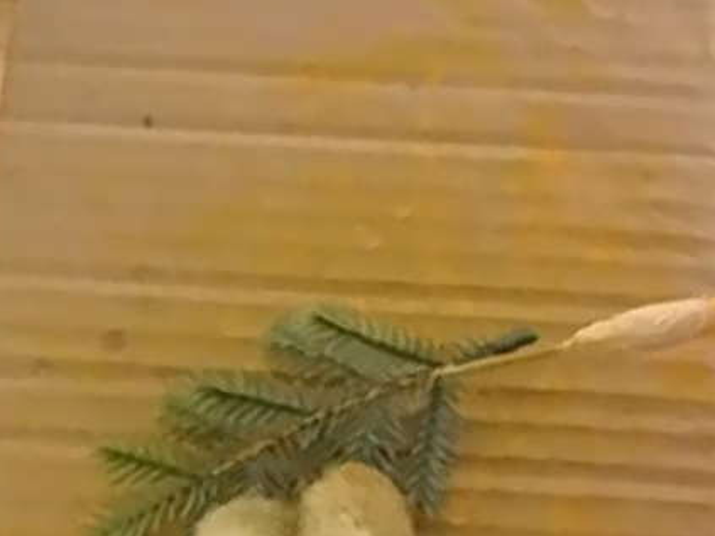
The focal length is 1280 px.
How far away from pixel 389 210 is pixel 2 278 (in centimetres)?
8.7

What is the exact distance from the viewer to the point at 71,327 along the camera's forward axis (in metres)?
0.281

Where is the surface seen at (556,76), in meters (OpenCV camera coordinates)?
(0.046, -0.044, 0.295)

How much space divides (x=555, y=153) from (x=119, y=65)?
0.339 feet

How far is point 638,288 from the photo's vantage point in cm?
27.6

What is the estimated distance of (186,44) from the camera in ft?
0.989

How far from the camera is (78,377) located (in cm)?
27.8

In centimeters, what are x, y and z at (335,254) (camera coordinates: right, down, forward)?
(-0.5, -0.3, 28.4)

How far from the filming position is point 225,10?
30.3 centimetres

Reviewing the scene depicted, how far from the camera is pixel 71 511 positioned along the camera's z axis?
26.9 cm

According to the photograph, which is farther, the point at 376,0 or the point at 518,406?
the point at 376,0

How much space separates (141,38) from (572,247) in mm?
112

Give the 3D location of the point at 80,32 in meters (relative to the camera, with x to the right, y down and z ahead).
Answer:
(-0.065, -0.055, 0.305)

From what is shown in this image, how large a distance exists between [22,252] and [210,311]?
4.4 cm

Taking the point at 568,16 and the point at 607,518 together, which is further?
the point at 568,16

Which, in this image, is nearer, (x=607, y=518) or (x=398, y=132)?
(x=607, y=518)

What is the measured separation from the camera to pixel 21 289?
0.284 m

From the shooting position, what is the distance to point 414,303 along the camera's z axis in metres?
0.279

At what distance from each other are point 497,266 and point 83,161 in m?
0.097

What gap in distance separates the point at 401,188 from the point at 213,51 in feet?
0.183

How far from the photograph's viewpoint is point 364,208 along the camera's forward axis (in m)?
0.286
